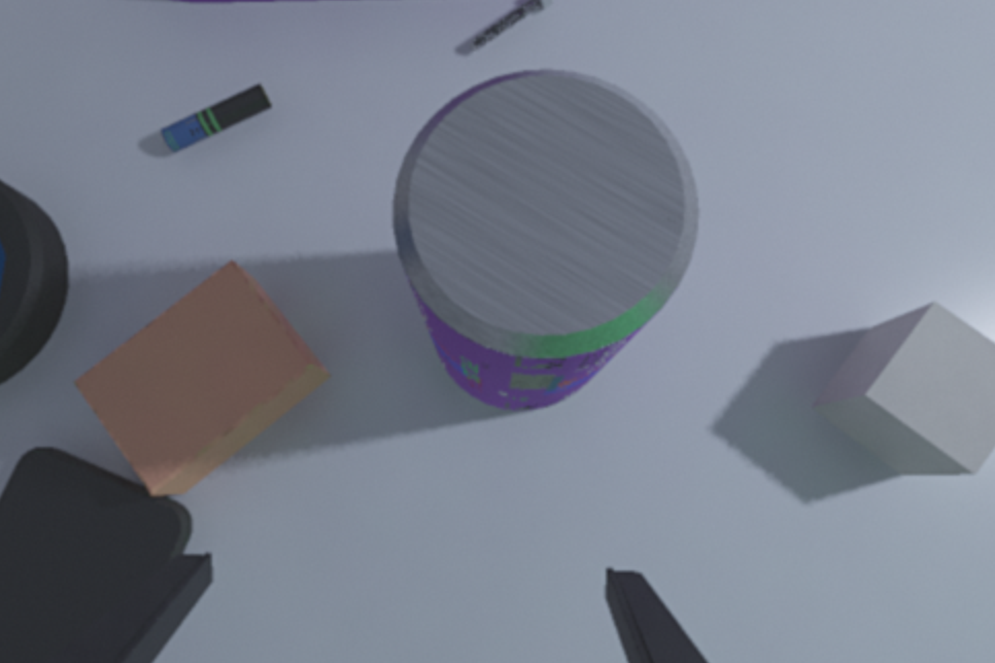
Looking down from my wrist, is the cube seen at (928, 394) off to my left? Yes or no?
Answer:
no
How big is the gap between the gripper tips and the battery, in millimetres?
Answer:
224 millimetres
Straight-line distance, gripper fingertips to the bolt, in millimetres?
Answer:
241 millimetres
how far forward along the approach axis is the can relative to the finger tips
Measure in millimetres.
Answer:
39 millimetres
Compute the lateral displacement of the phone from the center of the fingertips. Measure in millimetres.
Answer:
147 millimetres left
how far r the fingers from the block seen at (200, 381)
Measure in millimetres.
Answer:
147 millimetres
